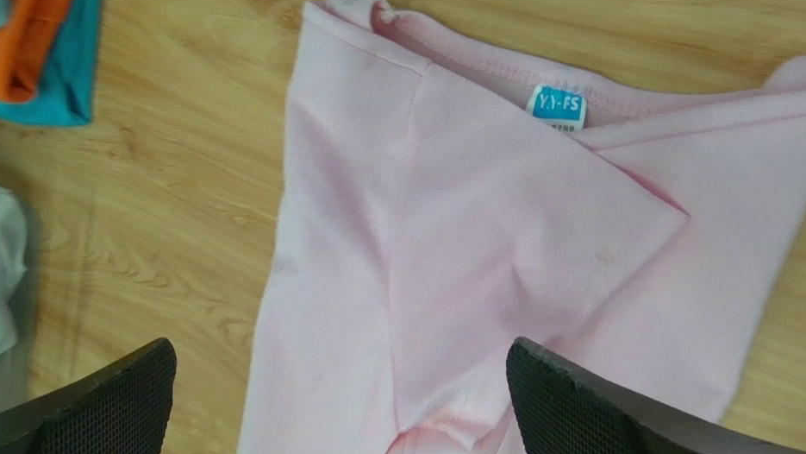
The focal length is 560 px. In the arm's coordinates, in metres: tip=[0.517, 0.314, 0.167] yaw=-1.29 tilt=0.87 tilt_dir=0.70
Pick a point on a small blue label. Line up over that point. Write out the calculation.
Small blue label: pixel (554, 103)
Going straight down, the gripper lands at: (474, 279)
Offset right in the image ≈ 0.037 m
Offset up in the image ≈ 0.082 m
Image right, in the arm's axes = (cos(yaw), sin(yaw)) = (cos(-1.29), sin(-1.29)) = (0.277, -0.961)
Image up, in the arm's axes = (-sin(yaw), cos(yaw)) = (0.961, 0.277)
Move = offset right * image right + offset up * image up = 0.037 * (0.277, -0.961) + 0.082 * (0.961, 0.277) = (0.089, -0.013) m
New position = tip + move = (0.517, 0.314) + (0.089, -0.013) = (0.606, 0.301) m
Length of the move = sqrt(0.089^2 + (-0.013)^2) = 0.090 m
Already lined up (within 0.02 m)? 0.090 >= 0.02, so no
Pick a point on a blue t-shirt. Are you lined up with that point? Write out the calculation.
Blue t-shirt: pixel (61, 90)
Going straight down, the gripper lands at: (474, 279)
Offset right in the image ≈ -0.279 m
Offset up in the image ≈ 0.119 m
Image right, in the arm's axes = (cos(yaw), sin(yaw)) = (cos(-1.29), sin(-1.29)) = (0.277, -0.961)
Image up, in the arm's axes = (-sin(yaw), cos(yaw)) = (0.961, 0.277)
Move = offset right * image right + offset up * image up = -0.279 * (0.277, -0.961) + 0.119 * (0.961, 0.277) = (0.037, 0.301) m
New position = tip + move = (0.517, 0.314) + (0.037, 0.301) = (0.554, 0.615) m
Length of the move = sqrt(0.037^2 + 0.301^2) = 0.303 m
Lined up (within 0.02 m)? 0.303 >= 0.02, so no
